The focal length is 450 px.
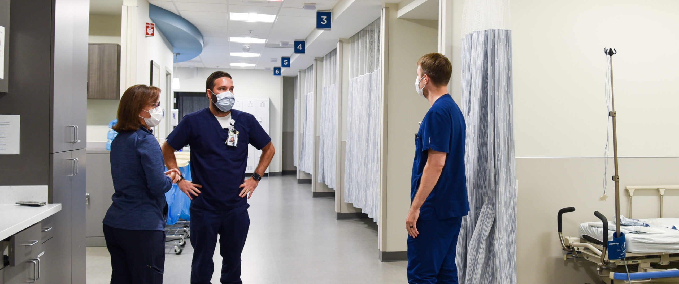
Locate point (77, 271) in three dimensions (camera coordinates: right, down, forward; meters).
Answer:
(-1.55, 0.77, 2.67)

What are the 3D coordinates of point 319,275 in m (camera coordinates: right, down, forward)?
(-0.17, 1.15, 3.88)

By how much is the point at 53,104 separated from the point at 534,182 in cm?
285

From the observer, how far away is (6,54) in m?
2.13

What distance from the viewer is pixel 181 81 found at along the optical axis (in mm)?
11555

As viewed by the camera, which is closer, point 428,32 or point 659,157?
point 659,157

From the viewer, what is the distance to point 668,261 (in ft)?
9.16

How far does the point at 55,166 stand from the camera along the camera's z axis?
2.28 m

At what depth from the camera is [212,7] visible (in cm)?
559

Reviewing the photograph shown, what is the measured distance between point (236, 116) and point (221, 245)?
76 cm

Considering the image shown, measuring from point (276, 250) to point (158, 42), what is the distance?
3.30m

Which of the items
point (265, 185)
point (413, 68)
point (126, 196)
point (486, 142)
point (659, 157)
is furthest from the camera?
point (265, 185)

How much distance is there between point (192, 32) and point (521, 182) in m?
5.18

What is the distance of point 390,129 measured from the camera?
443 cm

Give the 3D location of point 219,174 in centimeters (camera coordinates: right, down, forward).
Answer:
(-68, 18, 253)

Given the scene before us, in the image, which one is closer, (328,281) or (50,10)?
(50,10)

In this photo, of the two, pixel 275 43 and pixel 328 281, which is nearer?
pixel 328 281

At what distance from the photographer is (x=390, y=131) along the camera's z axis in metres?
4.43

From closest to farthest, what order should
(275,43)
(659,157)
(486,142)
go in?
(486,142) → (659,157) → (275,43)

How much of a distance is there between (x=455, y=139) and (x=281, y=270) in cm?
235

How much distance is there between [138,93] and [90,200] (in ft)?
9.58

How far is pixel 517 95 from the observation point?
9.66 feet

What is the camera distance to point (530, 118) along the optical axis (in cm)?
297
